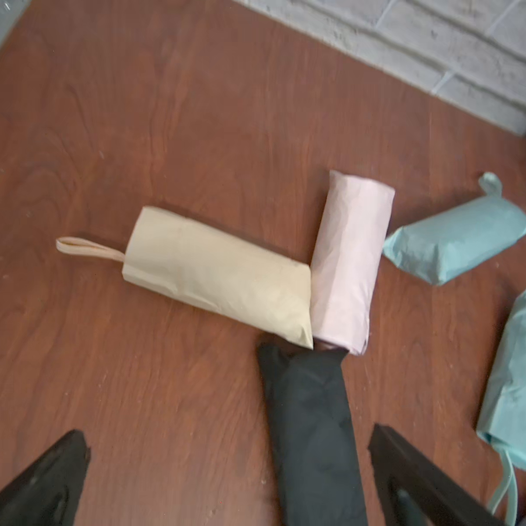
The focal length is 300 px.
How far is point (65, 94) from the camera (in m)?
0.302
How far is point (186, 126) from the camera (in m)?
0.324
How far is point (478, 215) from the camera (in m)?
0.324
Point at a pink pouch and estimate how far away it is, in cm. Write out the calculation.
Position in the image: (358, 203)
Edge pixels: (331, 344), (362, 177)
Span in the image = √((362 - 331)² + (344 - 177)²) = 170 px
Real span ≈ 16.0 cm
Depth = focal length · real span / span in the image = 300 · 16.0 / 170 = 28.2 cm
